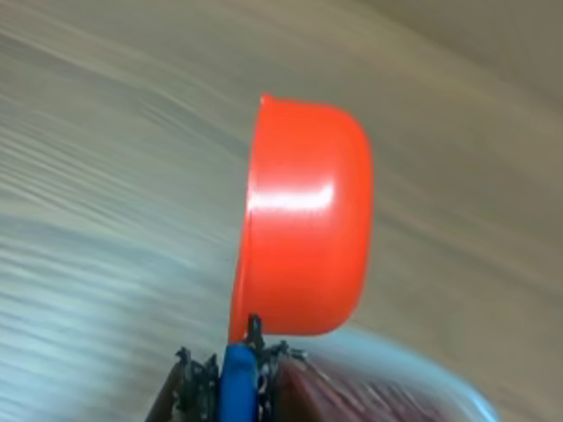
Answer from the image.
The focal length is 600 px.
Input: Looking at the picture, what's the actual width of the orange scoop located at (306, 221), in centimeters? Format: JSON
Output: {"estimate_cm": 2.7}
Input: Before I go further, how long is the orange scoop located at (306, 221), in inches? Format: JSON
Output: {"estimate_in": 2.1}
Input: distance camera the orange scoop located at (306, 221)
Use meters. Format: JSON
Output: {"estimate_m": 0.125}
